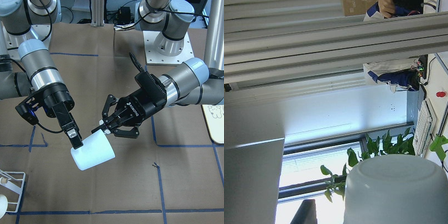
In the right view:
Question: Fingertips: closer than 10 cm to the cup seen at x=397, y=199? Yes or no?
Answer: Yes.

